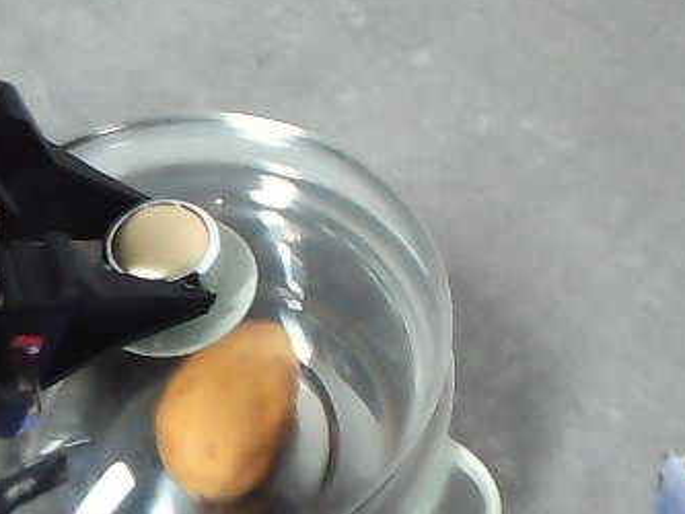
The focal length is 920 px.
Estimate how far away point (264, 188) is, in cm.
46.2
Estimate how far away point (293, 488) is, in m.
0.479
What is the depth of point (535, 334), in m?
0.581
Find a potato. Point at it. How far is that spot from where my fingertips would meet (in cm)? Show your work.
Where the fingertips would meet: pixel (367, 476), depth ≈ 13.4 cm
Potato: pixel (231, 397), depth ≈ 44.0 cm
Ahead = object depth - fingertip depth = 44.0 - 13.4 = 30.6 cm
Right of the fingertips ≈ -6.5 cm
Down from the fingertips ≈ 2.2 cm
Distance = sqrt(ahead^2 + right^2 + down^2) = sqrt(30.6^2 + (-6.5)^2 + 2.2^2) = 31.4 cm
